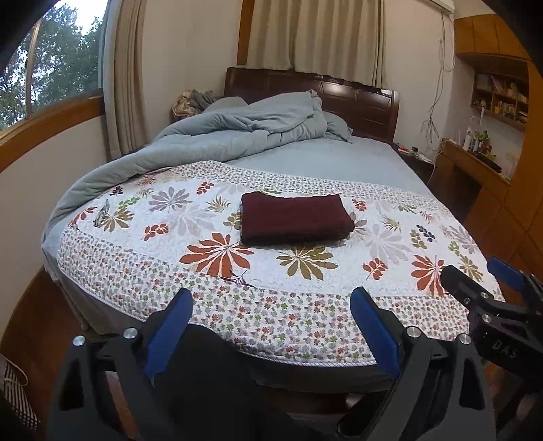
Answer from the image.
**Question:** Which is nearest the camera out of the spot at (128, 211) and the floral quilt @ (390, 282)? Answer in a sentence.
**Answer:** Pretty sure it's the floral quilt @ (390, 282).

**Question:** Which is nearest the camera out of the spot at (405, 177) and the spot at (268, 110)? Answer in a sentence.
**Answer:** Pretty sure it's the spot at (405, 177).

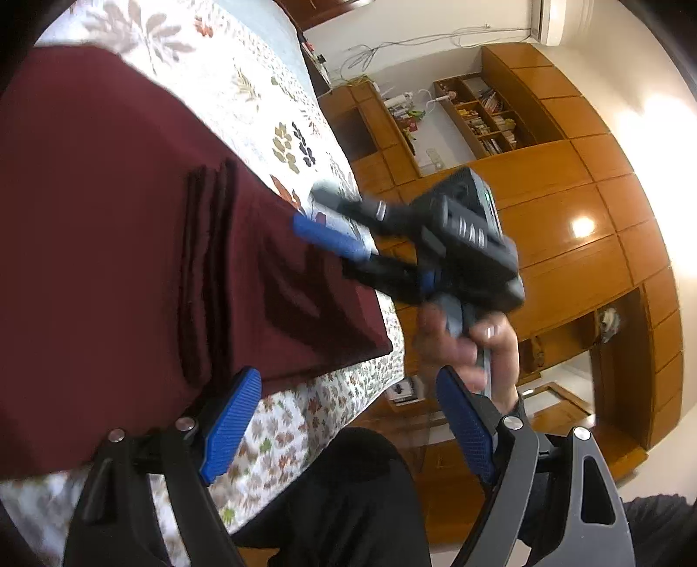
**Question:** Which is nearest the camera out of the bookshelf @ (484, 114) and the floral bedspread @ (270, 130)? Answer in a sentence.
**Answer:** Pretty sure it's the floral bedspread.

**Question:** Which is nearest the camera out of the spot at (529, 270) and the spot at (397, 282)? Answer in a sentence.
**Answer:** Pretty sure it's the spot at (397, 282).

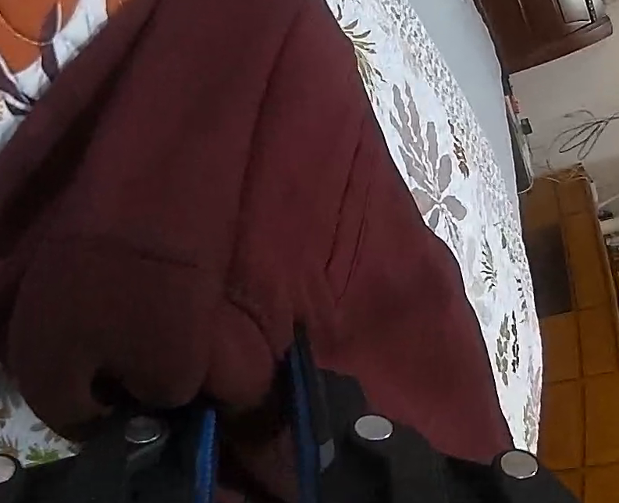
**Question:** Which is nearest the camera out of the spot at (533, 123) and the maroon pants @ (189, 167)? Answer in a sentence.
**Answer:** Pretty sure it's the maroon pants @ (189, 167).

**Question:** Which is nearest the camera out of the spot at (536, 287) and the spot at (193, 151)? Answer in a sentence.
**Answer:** Pretty sure it's the spot at (193, 151).

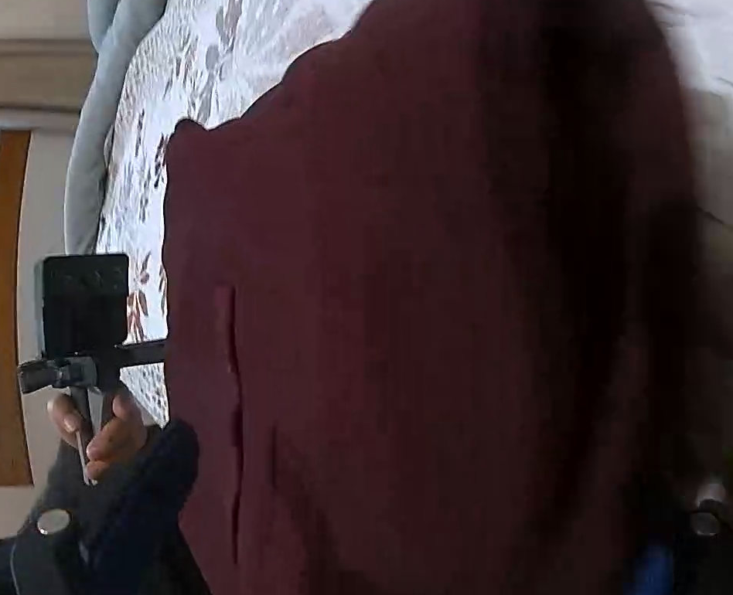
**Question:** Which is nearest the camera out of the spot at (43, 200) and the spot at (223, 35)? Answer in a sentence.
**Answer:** Pretty sure it's the spot at (223, 35).

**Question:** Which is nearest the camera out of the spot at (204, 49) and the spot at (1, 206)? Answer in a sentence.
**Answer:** Pretty sure it's the spot at (204, 49).

